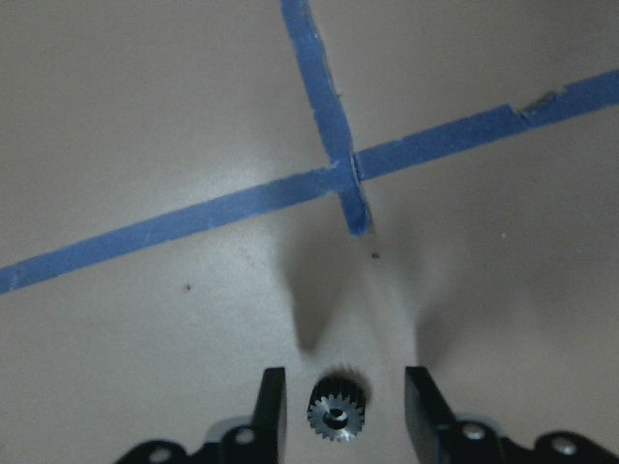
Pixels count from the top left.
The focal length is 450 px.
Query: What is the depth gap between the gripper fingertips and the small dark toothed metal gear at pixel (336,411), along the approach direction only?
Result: 0.010 m
